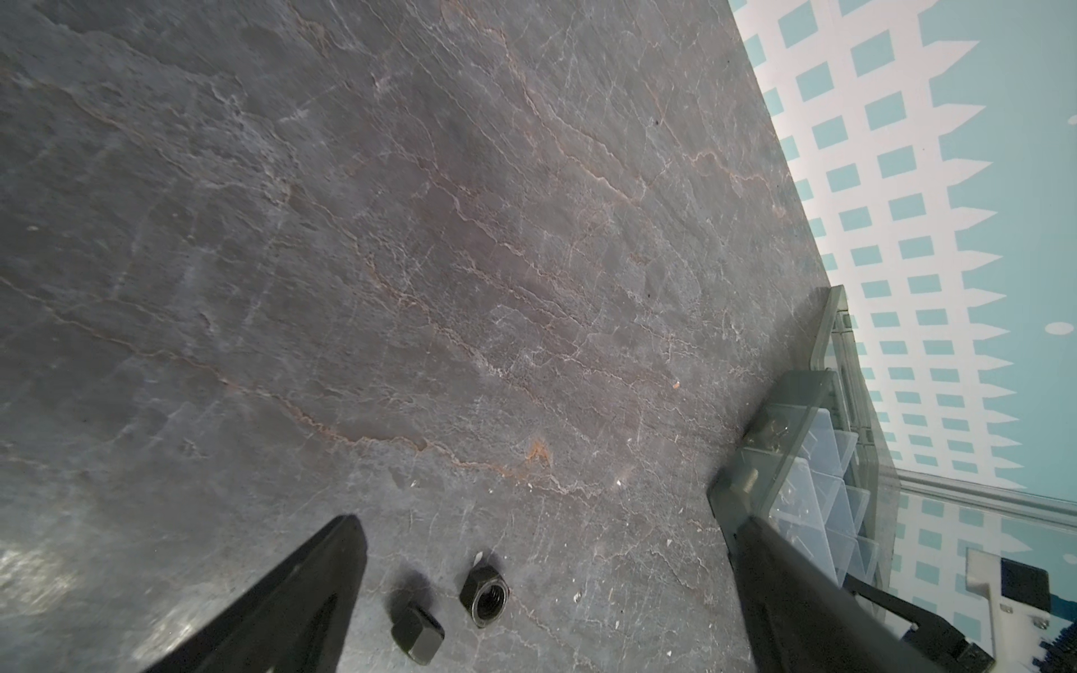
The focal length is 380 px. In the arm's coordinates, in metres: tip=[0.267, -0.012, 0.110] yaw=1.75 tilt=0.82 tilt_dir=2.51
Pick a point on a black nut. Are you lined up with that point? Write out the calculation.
Black nut: pixel (484, 594)
Spot straight below the gripper: (406, 455)
Error right in the image ≈ 0.039 m
Error up in the image ≈ -0.070 m
Image right, in the arm's axes = (cos(yaw), sin(yaw)) = (cos(1.75), sin(1.75)) = (-0.178, 0.984)
Image up, in the arm's axes = (-sin(yaw), cos(yaw)) = (-0.984, -0.178)
Move = error right × image right + error up × image up = 0.039 × (-0.178, 0.984) + (-0.070) × (-0.984, -0.178) = (0.062, 0.051) m
Target = tip + move = (0.267, -0.012) + (0.062, 0.051) = (0.329, 0.039) m
Length of the move = √(0.062² + 0.051²) = 0.080 m
Lined up (within 0.02 m)? 0.080 ≥ 0.02, so no
